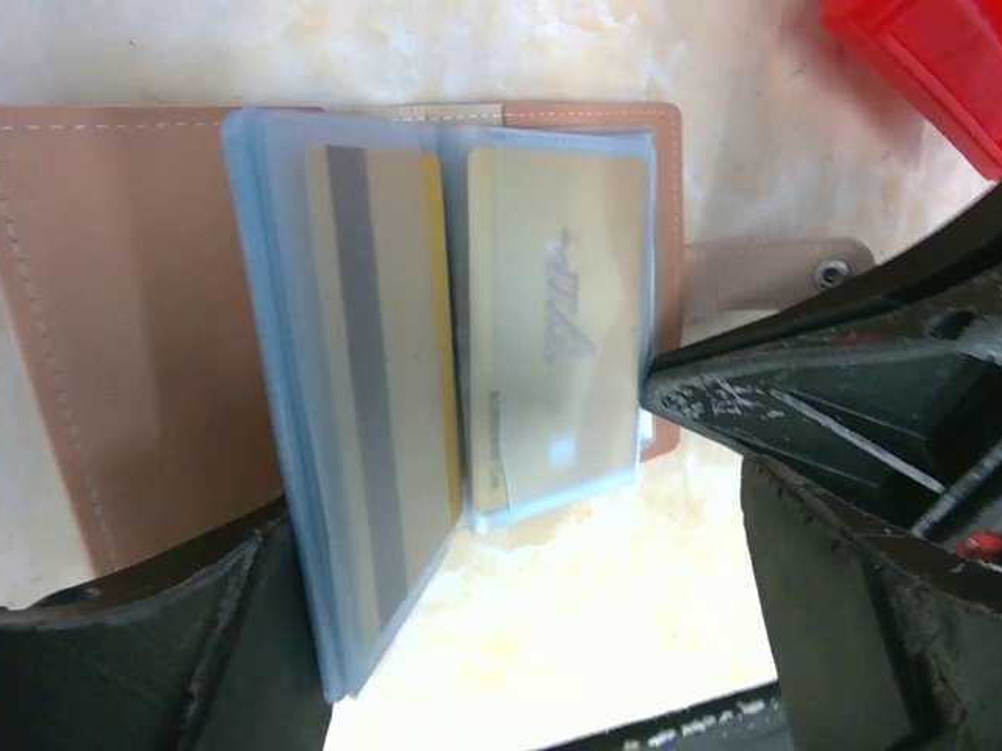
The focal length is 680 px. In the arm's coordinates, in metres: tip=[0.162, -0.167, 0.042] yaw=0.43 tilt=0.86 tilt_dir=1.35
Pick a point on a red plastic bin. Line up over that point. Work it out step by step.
Red plastic bin: pixel (1001, 63)
Where the gripper would land: (509, 440)
Offset right in the picture ≈ 0.156 m
Offset up in the picture ≈ 0.099 m
Picture right, in the arm's axes = (cos(yaw), sin(yaw)) = (cos(0.43), sin(0.43)) = (0.909, 0.417)
Picture up, in the arm's axes = (-sin(yaw), cos(yaw)) = (-0.417, 0.909)
Move = offset right × picture right + offset up × picture up = 0.156 × (0.909, 0.417) + 0.099 × (-0.417, 0.909) = (0.101, 0.155) m
Target = tip + move = (0.162, -0.167) + (0.101, 0.155) = (0.263, -0.012) m
Length of the move = √(0.101² + 0.155²) = 0.185 m
Lined up before the move (within 0.02 m)? 0.185 ≥ 0.02, so no
